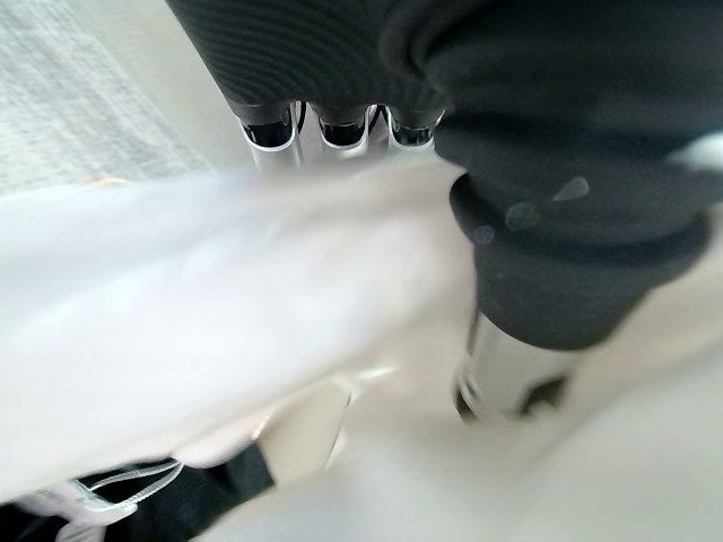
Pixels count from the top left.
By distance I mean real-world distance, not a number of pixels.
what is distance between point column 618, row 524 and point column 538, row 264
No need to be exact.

65 millimeters.

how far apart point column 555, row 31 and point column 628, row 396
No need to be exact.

92 millimeters.

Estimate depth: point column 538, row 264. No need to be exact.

71 millimeters.

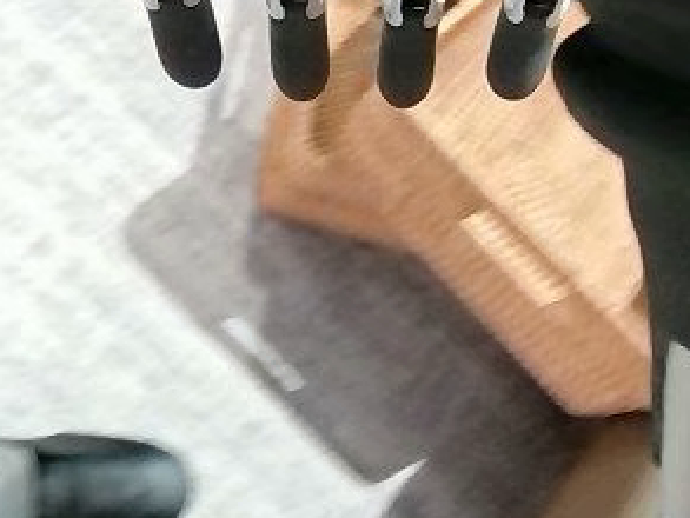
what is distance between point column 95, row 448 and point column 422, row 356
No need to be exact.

259 millimeters.

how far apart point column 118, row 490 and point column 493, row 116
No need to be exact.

365 millimeters.

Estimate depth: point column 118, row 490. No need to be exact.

484 millimeters.

